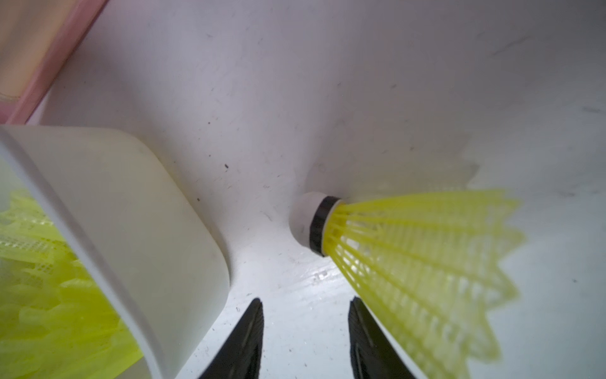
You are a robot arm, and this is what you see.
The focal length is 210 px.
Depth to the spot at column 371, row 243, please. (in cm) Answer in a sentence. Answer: The spot at column 371, row 243 appears at a camera distance of 11.1 cm.
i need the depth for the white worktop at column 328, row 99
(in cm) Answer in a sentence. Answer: Along the camera's viewing axis, the white worktop at column 328, row 99 is 9.9 cm out.
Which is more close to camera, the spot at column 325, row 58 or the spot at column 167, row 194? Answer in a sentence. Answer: Comparing how far the spot at column 325, row 58 and the spot at column 167, row 194 are from the camera, the nearer is the spot at column 325, row 58.
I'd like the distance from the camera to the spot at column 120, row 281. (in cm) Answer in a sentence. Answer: The distance from the camera to the spot at column 120, row 281 comes out to 8.4 cm.
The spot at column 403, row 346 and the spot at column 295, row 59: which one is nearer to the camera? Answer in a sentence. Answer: Of the spot at column 403, row 346 and the spot at column 295, row 59, the one in front from the camera's view is the spot at column 295, row 59.
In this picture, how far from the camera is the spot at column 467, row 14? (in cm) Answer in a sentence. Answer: Seen from the camera, the spot at column 467, row 14 lies at a depth of 7.7 cm.
